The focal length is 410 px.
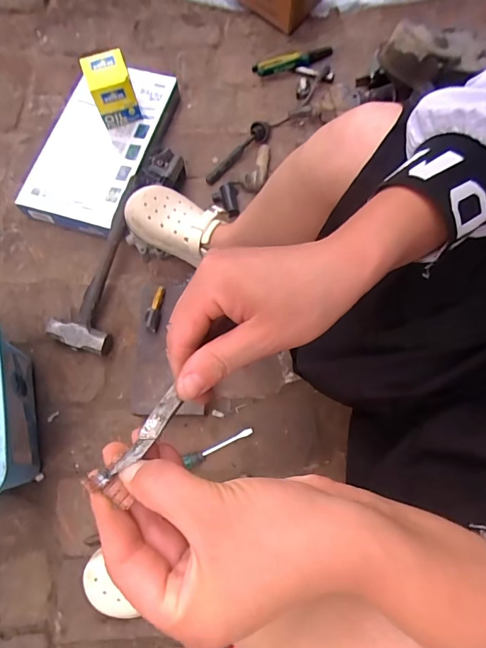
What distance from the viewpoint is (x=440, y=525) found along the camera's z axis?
0.216 metres

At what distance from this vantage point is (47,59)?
889 mm

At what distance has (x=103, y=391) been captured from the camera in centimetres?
71.4

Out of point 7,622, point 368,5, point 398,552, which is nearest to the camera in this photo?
point 398,552

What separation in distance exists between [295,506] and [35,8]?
46.83 inches

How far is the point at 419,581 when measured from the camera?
0.585ft

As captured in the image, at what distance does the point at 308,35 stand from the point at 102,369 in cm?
88.8

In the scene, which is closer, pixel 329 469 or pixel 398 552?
pixel 398 552

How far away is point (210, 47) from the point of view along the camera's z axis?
0.911 metres

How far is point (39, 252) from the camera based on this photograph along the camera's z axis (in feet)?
2.553

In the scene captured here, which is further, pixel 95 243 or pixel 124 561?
pixel 95 243

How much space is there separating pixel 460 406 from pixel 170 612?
337mm

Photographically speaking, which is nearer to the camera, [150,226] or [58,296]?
[150,226]

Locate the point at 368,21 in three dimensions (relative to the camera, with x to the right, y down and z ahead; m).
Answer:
(0.307, -0.742, 1.009)

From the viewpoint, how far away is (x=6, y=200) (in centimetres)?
80.8

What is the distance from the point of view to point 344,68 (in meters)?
0.938

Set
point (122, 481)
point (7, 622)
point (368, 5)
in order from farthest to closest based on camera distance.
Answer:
point (368, 5) → point (7, 622) → point (122, 481)

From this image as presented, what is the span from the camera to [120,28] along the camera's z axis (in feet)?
3.030

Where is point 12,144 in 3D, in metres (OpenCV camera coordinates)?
(-0.474, -0.368, 0.845)

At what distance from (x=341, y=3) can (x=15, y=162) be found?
2.752ft

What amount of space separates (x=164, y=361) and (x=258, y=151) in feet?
1.568

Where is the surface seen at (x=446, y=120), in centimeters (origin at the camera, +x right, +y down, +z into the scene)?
(13.3, -13.3, 26.9)

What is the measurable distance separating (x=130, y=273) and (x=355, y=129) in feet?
1.817
